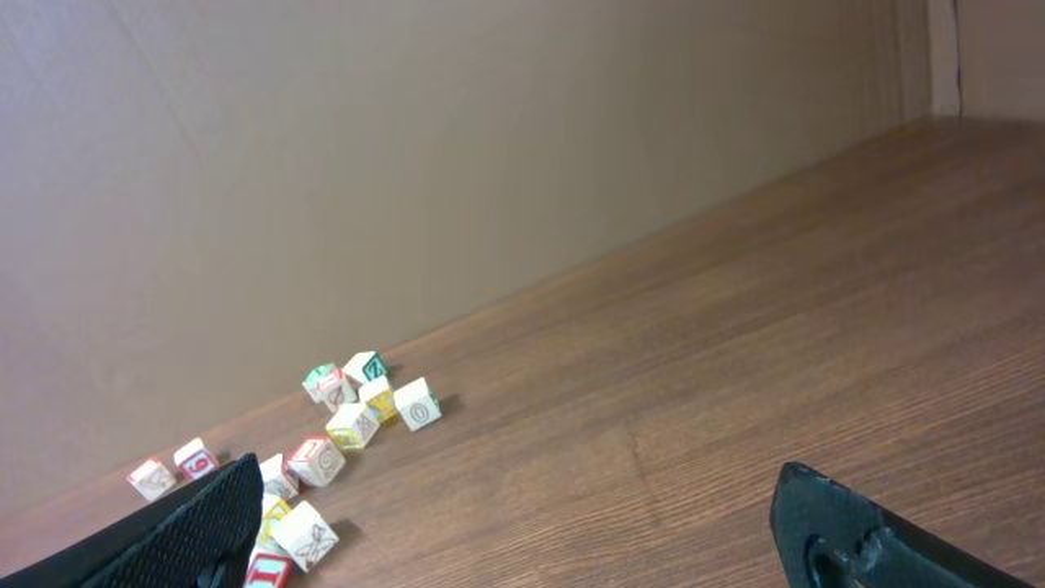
Q1. The white cube located at x=302, y=533 is how far from the camera? Use millimeters. Roughly is fine.
A1. 361 mm.

Q2. open gripper how much for the white cube located at x=302, y=533? Use millimeters. Roughly is fine.
A2. 30 mm.

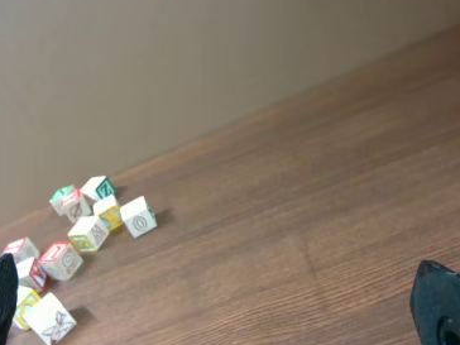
Q3. The yellow-faced cube located at x=108, y=206 is how far from the camera? Use millimeters. Roughly is fine.
A3. 498 mm.

